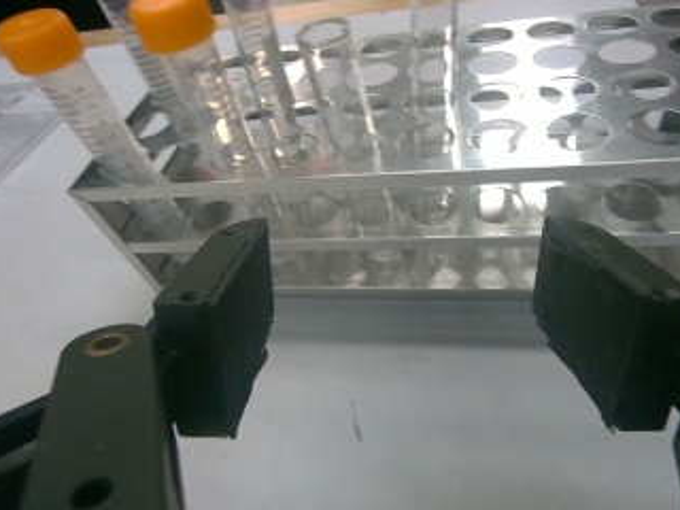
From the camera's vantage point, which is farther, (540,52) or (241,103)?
(241,103)

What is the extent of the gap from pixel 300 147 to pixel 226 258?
0.284ft

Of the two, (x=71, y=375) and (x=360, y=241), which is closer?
(x=71, y=375)

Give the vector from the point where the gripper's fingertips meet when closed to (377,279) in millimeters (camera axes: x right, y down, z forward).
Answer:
(-1, 4, 80)

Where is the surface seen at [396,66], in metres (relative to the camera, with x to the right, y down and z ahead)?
(0.023, -0.076, 0.186)

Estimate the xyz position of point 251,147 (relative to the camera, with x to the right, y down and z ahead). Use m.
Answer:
(-0.030, -0.038, 0.164)

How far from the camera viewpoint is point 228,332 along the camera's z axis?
0.077 meters

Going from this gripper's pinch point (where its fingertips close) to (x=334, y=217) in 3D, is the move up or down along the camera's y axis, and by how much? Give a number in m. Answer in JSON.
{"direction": "up", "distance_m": 0.020}

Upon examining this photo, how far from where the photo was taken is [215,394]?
2.94 inches

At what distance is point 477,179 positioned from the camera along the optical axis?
0.139 metres

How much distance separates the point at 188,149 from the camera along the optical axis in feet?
0.588

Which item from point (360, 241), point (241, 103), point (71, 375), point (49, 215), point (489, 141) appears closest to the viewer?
point (71, 375)

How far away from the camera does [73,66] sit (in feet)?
0.483

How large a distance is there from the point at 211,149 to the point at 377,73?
0.075 m

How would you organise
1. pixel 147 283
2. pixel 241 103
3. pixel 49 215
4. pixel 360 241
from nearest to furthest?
pixel 360 241 < pixel 241 103 < pixel 147 283 < pixel 49 215

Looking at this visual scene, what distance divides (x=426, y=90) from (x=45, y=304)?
221 mm

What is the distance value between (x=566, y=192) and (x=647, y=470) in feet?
0.302

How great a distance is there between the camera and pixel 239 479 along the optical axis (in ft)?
0.542

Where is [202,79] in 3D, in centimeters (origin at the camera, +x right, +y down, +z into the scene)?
(-4.0, -5.2, 13.9)

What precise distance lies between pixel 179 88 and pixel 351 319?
0.111 m

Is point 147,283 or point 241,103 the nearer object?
point 241,103

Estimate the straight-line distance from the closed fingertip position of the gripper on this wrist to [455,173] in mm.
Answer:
46

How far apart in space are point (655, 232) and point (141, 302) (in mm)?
224

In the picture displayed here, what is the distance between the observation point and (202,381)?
0.074 m

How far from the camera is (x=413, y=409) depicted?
0.167 m

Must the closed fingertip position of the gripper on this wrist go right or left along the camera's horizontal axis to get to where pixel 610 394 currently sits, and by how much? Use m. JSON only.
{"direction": "right", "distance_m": 0.029}

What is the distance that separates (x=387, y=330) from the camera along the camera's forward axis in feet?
0.632
